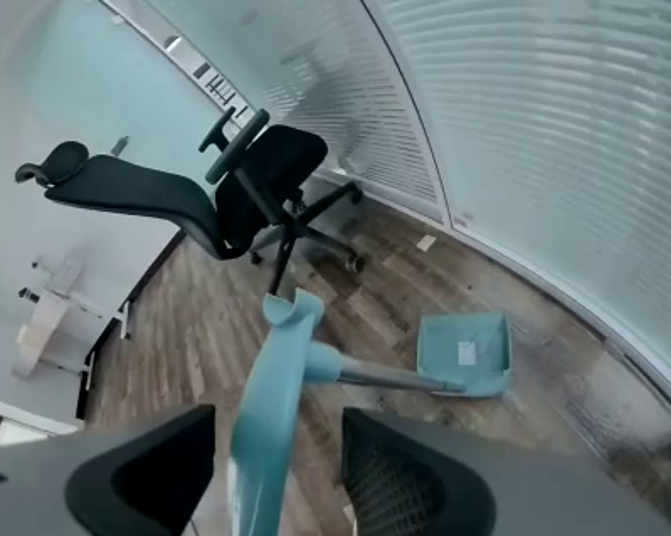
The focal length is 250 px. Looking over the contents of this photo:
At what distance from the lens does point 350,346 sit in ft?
2.793

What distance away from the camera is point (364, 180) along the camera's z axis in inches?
45.42

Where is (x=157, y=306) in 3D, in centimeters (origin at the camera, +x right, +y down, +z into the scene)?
(-153.5, 32.4, 183.9)

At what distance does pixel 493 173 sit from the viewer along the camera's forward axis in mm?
560

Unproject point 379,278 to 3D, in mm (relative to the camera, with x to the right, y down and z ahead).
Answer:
(160, 36, 943)

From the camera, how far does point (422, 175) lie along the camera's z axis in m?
0.808

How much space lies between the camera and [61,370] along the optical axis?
1654 mm

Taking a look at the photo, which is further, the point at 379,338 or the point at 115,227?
the point at 115,227

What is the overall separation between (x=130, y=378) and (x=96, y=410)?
80.0cm

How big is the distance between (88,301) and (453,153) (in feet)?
10.071

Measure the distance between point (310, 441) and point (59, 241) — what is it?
2.729 m

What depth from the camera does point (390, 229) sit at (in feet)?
3.407

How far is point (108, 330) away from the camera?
2177 millimetres

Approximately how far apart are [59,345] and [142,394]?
1.910 meters

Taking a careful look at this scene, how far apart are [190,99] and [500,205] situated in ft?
7.618

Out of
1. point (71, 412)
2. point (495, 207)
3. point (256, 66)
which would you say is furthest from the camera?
point (71, 412)

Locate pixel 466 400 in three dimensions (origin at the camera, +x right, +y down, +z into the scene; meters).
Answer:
(0.357, 0.337, 0.606)

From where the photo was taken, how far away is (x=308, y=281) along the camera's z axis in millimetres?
1113

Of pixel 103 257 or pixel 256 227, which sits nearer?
pixel 256 227

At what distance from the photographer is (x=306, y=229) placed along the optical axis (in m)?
1.054

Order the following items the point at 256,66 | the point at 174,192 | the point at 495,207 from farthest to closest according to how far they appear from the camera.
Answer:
the point at 256,66 → the point at 174,192 → the point at 495,207

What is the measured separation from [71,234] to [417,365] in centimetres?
285.6
